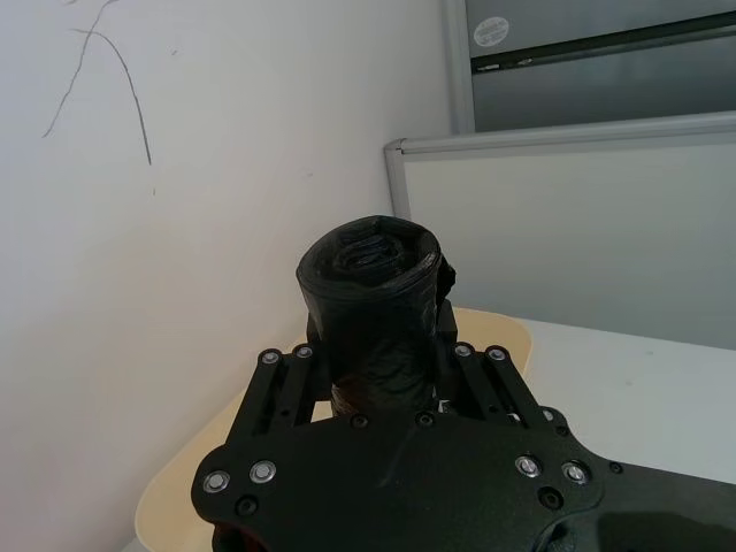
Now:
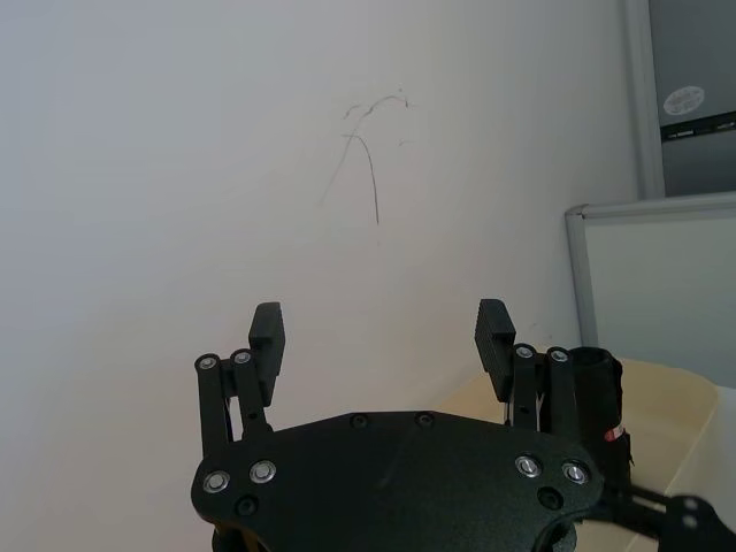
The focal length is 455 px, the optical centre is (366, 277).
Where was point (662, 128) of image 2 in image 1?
[472, 59]
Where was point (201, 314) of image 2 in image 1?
out of view
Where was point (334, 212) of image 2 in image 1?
[73, 143]
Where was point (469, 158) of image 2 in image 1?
[272, 76]
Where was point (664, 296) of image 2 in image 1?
[477, 232]
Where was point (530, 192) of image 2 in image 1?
[347, 122]
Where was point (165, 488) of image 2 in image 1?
out of view
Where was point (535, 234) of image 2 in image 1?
[353, 170]
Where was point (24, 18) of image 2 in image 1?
out of view
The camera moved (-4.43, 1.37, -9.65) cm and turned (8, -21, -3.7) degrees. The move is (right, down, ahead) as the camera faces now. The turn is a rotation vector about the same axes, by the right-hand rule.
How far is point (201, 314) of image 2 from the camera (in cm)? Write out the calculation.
In image 1: out of view, so can't triangulate
Estimated depth ≈ 42.5 cm
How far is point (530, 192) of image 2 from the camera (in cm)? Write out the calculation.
In image 1: (347, 122)
Lens distortion: small
Without the rotation = (347, 122) rotated by (-8, 21, 3.7) degrees = (525, 189)
Disparity in x = 525 - 530 = -5 px, too small to triangulate
Estimated depth ≈ 75.8 cm
